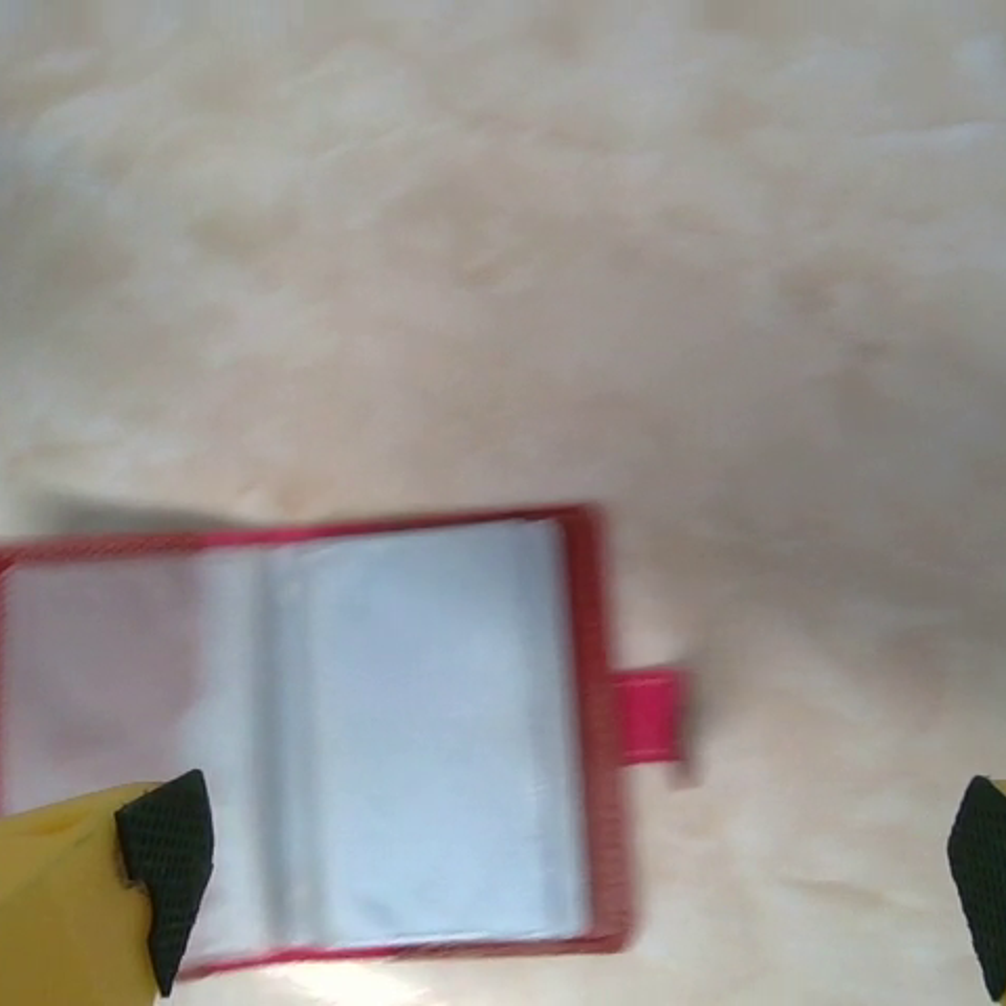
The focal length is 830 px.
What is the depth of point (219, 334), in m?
0.220
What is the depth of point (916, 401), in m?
0.202
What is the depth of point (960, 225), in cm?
20.7
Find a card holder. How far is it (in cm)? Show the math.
Location: (292, 734)
Endpoints: (270, 530), (297, 958)
Size in the image = sqrt((297 - 270)^2 + (958 - 530)^2) = 429 px
True size: about 10.2 cm
Distance = focal length * true size / size in the image = 830 * 10.2 / 429 = 19.7 cm
